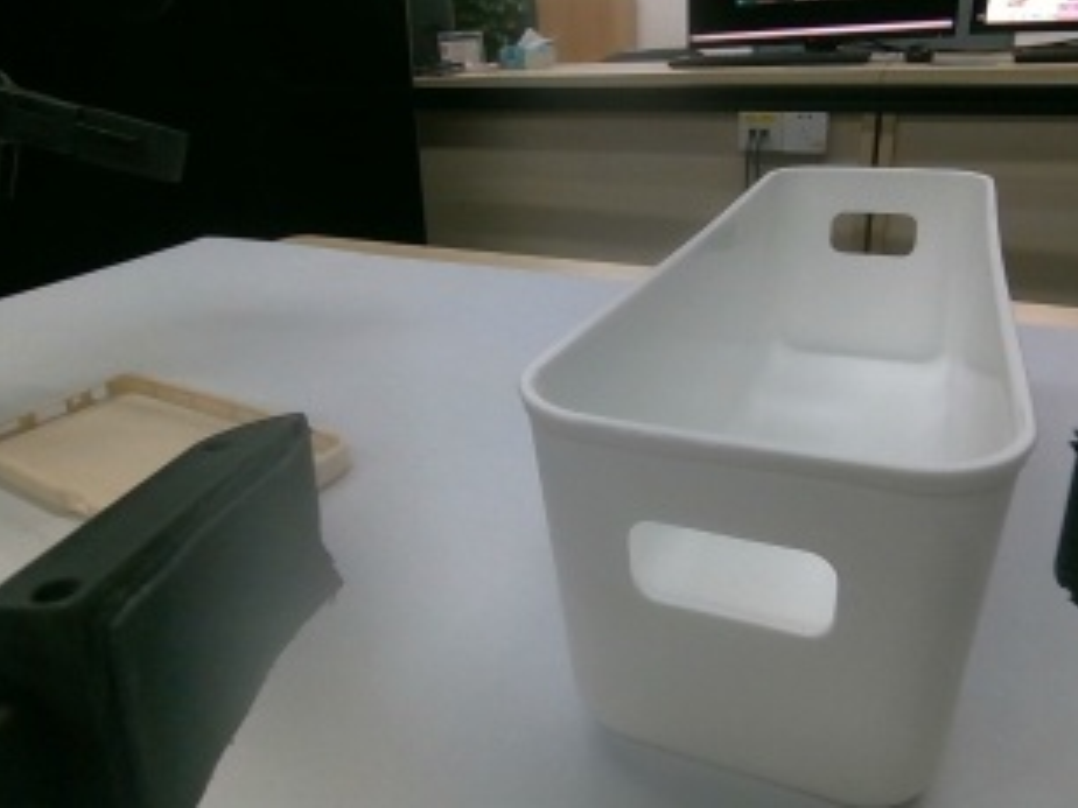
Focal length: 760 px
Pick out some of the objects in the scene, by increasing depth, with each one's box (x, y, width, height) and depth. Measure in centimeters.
white plastic basket: [522, 168, 514, 637], 13.0 cm
wall power outlet: [738, 112, 92, 42], 147.6 cm

